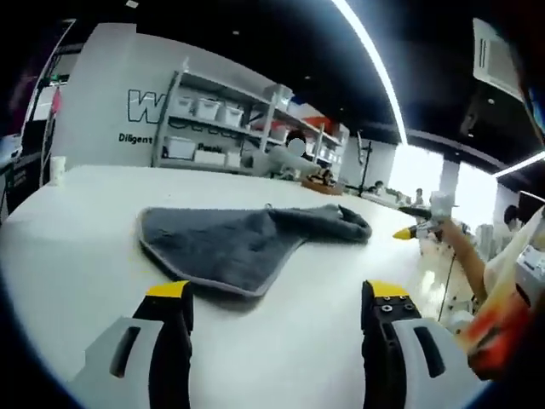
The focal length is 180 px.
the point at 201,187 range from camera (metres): 0.63
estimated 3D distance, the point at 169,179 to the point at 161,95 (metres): 2.20
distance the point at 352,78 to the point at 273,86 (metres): 1.46
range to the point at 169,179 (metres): 0.65
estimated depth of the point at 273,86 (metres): 2.68
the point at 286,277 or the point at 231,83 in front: point at 286,277
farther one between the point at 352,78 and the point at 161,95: point at 352,78
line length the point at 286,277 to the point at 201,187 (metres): 0.51
